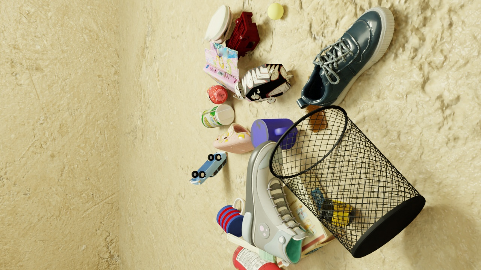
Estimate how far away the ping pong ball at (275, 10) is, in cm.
85.6
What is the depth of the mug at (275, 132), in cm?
83.9
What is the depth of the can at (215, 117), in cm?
113.0
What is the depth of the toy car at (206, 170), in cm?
113.6
